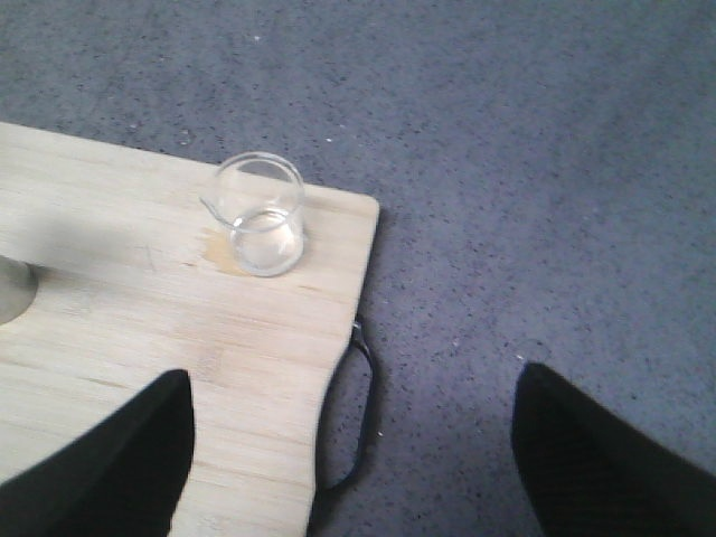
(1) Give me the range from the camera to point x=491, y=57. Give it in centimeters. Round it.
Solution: 44 cm
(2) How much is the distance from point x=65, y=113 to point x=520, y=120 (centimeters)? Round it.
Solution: 33 cm
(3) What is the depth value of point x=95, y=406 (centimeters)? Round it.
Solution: 28 cm
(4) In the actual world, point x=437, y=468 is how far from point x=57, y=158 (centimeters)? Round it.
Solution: 30 cm
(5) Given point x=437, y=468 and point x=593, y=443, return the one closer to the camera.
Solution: point x=593, y=443
